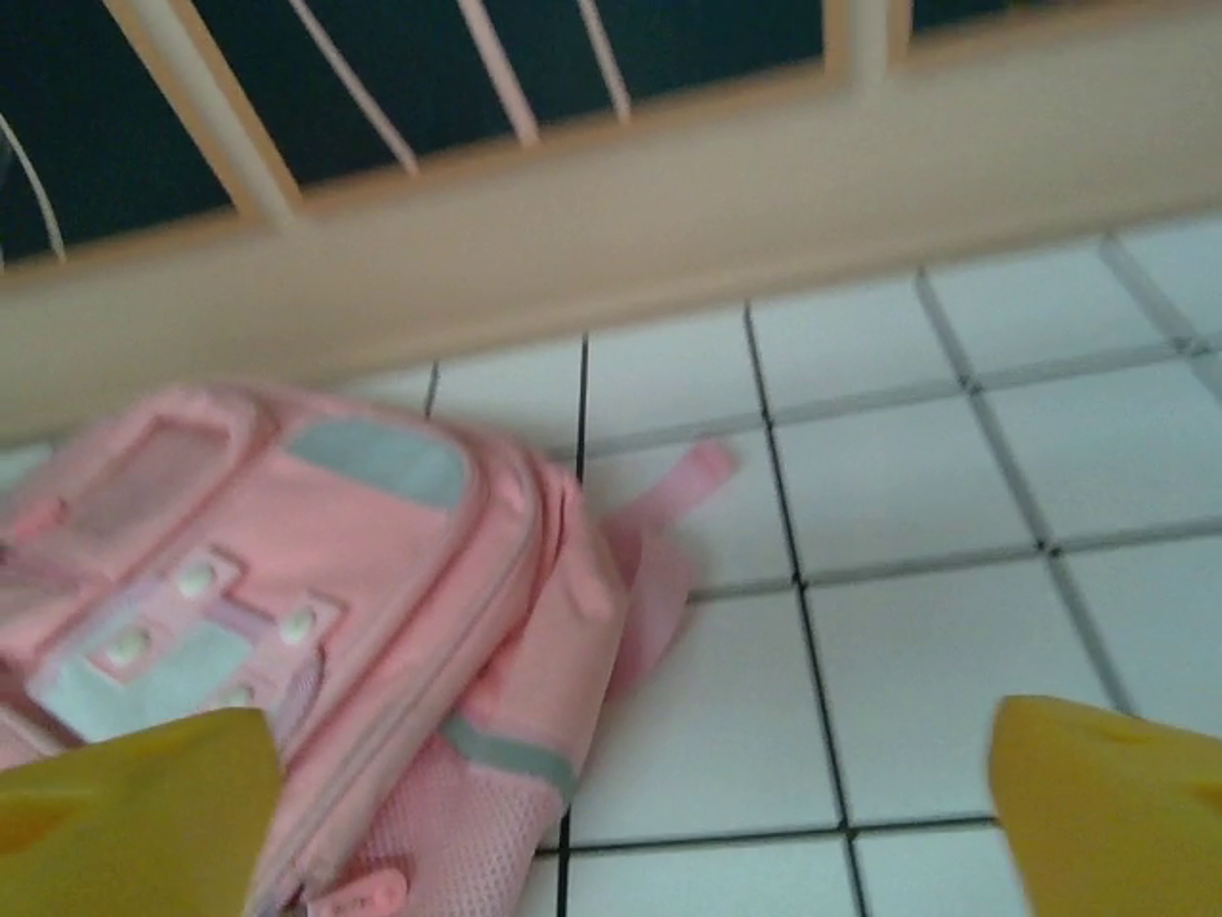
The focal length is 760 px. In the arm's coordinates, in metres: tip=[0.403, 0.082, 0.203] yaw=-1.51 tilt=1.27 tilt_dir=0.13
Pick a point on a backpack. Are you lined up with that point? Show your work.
Backpack: at (342, 574)
Going straight down, the gripper lands: below the image
Gap right in the image: about -0.139 m
Gap up in the image: about 0.140 m
Image right, in the arm's axes = (cos(yaw), sin(yaw)) = (cos(-1.51), sin(-1.51)) = (0.061, -0.998)
Image up, in the arm's axes = (-sin(yaw), cos(yaw)) = (0.998, 0.061)
Move = gap right * image right + gap up * image up = -0.139 * (0.061, -0.998) + 0.140 * (0.998, 0.061) = (0.131, 0.147) m
Target = tip + move = (0.403, 0.082) + (0.131, 0.147) = (0.534, 0.229) m
Length of the move = sqrt(0.131^2 + 0.147^2) = 0.197 m
Lined up (within 0.02 m)? 0.197 >= 0.02, so no
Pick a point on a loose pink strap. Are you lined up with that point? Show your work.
Loose pink strap: at (688, 480)
Going straight down, the gripper lands: below the image
Gap right in the image: about -0.008 m
Gap up in the image: about 0.220 m
Image right, in the arm's axes = (cos(yaw), sin(yaw)) = (cos(-1.51), sin(-1.51)) = (0.061, -0.998)
Image up, in the arm's axes = (-sin(yaw), cos(yaw)) = (0.998, 0.061)
Move = gap right * image right + gap up * image up = -0.008 * (0.061, -0.998) + 0.220 * (0.998, 0.061) = (0.219, 0.021) m
Target = tip + move = (0.403, 0.082) + (0.219, 0.021) = (0.622, 0.103) m
Length of the move = sqrt(0.219^2 + 0.021^2) = 0.220 m
Lined up (within 0.02 m)? 0.220 >= 0.02, so no
